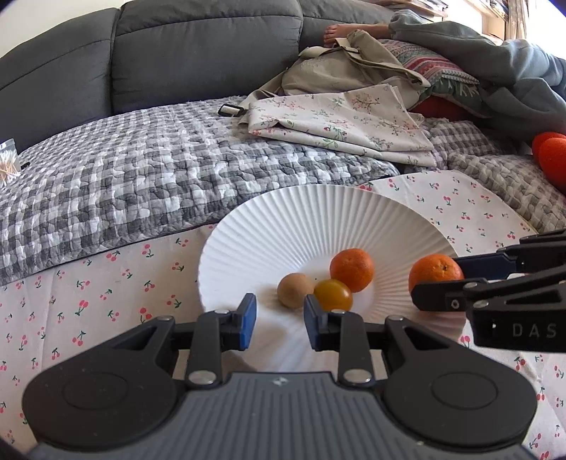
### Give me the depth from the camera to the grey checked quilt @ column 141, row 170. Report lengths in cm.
27.4 centimeters

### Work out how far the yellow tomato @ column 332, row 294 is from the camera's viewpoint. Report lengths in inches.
7.2 inches

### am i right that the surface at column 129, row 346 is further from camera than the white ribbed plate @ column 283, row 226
no

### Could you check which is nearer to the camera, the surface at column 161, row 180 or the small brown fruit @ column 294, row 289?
the small brown fruit @ column 294, row 289

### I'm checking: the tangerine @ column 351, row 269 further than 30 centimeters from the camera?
no

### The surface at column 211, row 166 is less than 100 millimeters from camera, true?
no

